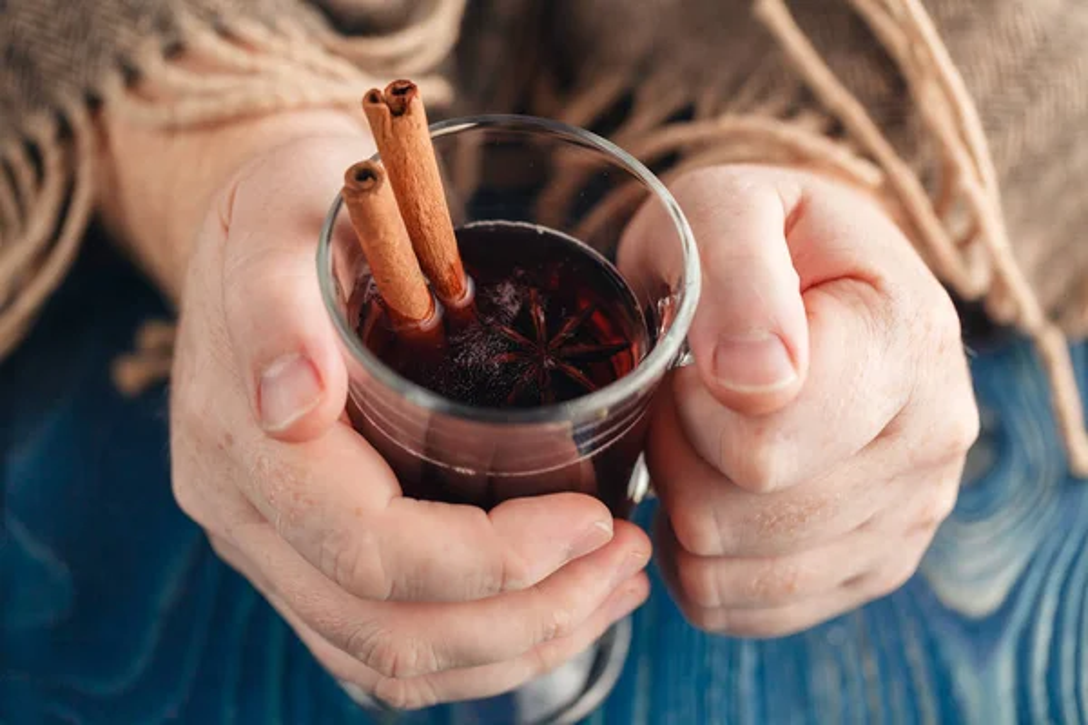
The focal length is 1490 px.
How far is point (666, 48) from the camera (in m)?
0.454
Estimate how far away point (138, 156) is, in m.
0.430
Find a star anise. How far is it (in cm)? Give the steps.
Pixel: (553, 352)
Edge pixels: (499, 363), (630, 343)
Apparent size = sqrt((630 - 499)**2 + (363 - 343)**2) = 133 px
Actual size ~ 2.9 cm
Depth = focal length * actual size / apparent size = 1490 * 2.9 / 133 = 32.5 cm
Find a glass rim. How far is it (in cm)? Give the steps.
Pixel: (561, 408)
Edge pixels: (336, 328), (699, 263)
Apparent size = sqrt((699 - 336)**2 + (328 - 263)**2) = 369 px
Actual size ~ 7.1 cm
Depth = focal length * actual size / apparent size = 1490 * 7.1 / 369 = 28.7 cm
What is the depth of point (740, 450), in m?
0.317
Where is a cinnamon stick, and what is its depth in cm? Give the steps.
Pixel: (417, 185)
Edge pixels: (387, 87), (456, 307)
Apparent size = sqrt((456 - 387)**2 + (307 - 87)**2) = 231 px
Actual size ~ 4.6 cm
Depth = focal length * actual size / apparent size = 1490 * 4.6 / 231 = 29.7 cm
